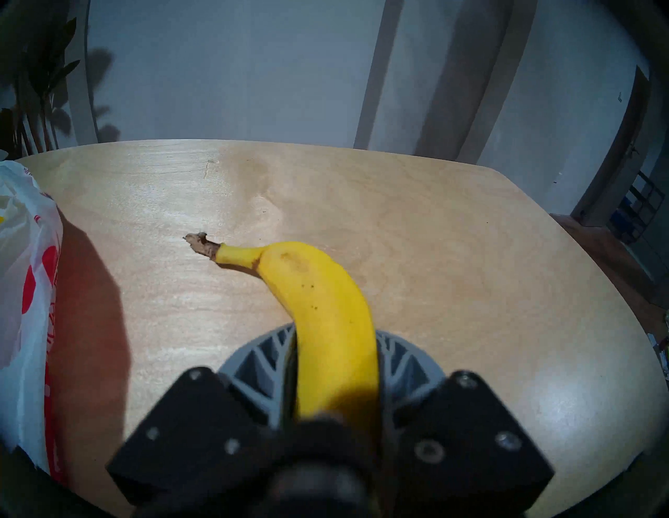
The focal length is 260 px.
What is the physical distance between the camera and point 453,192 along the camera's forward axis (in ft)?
0.839

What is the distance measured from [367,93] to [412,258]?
1.385 meters

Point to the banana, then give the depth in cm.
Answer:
(322, 296), 9.7 cm

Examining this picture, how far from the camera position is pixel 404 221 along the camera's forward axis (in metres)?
0.200

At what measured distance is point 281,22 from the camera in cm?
82.5

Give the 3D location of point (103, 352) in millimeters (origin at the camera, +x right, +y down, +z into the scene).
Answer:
(-98, 41, 92)

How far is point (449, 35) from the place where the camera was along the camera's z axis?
110.1cm

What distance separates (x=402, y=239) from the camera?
0.183 m

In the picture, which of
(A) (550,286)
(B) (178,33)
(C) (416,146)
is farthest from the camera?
(C) (416,146)

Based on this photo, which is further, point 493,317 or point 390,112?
point 390,112

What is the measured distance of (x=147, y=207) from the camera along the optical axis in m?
0.163

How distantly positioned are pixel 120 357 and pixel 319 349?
0.087 meters

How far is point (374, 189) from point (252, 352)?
0.611 ft

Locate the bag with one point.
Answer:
(32, 272)

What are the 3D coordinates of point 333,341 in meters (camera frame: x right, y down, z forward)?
(0.001, 0.029, 0.086)

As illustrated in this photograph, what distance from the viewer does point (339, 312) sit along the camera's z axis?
0.307ft

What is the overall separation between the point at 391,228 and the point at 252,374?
0.144 meters

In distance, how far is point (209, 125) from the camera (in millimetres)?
1177

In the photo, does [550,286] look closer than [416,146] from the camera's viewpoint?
Yes
